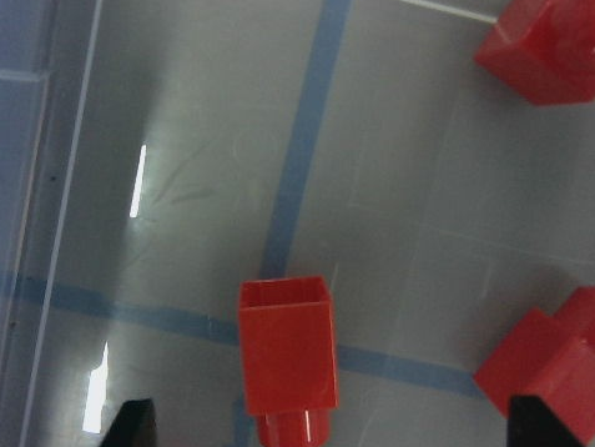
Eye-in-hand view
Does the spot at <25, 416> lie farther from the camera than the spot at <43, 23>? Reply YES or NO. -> YES
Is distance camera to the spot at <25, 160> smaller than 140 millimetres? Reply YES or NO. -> NO
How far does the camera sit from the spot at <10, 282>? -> 215 millimetres
